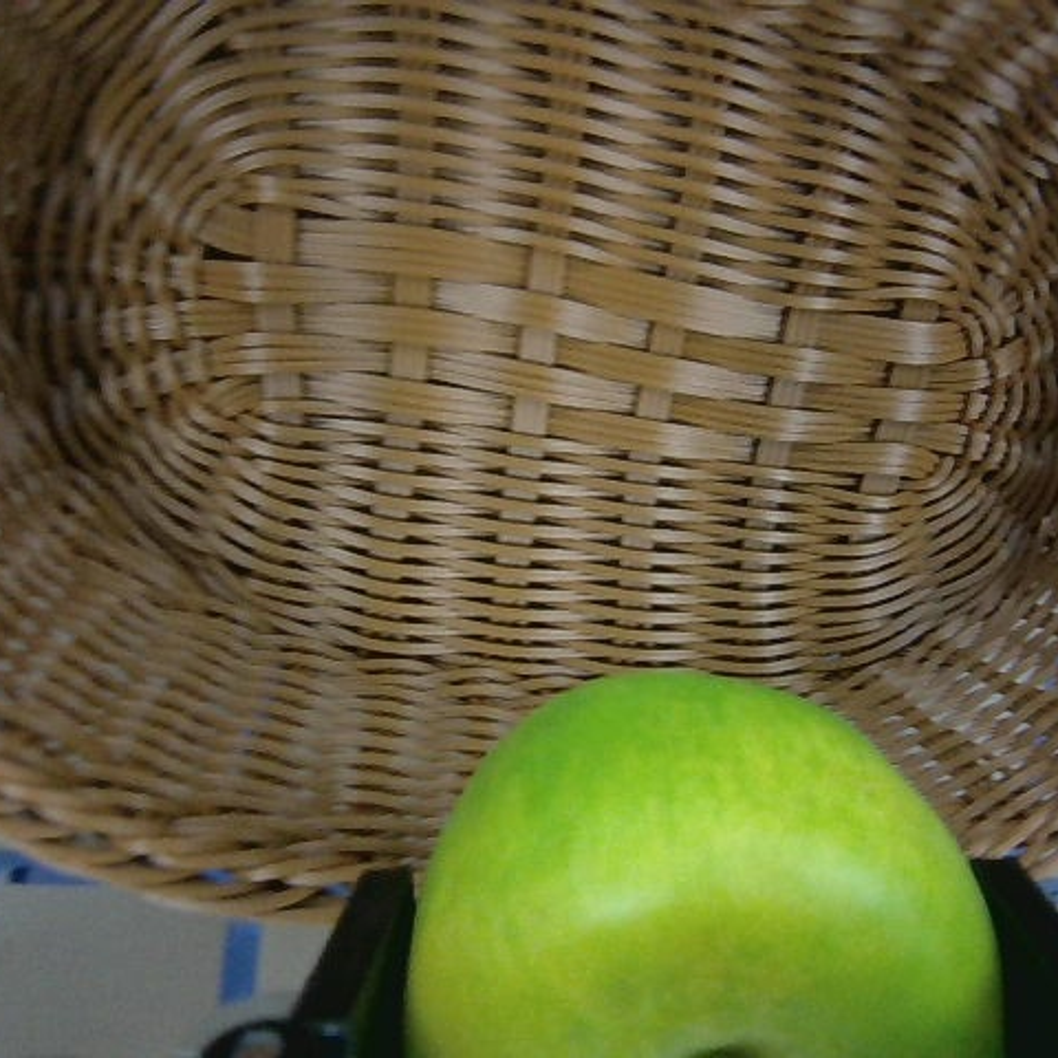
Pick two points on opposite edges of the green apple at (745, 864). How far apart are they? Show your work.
True size ≈ 7.6 cm
Endpoints: (428, 864), (968, 864)
Size in the image = 968 − 428 = 540 px
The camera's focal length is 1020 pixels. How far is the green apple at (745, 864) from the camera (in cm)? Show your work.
Distance = focal length × true size ÷ size in the image = 1020 × 7.6 ÷ 540 = 14.4 cm
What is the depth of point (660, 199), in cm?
25.0
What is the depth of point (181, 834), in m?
0.199
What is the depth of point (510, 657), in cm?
27.1
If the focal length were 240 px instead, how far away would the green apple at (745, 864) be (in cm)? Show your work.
Distance = focal length × true size ÷ size in the image = 240 × 7.6 ÷ 540 = 3.4 cm
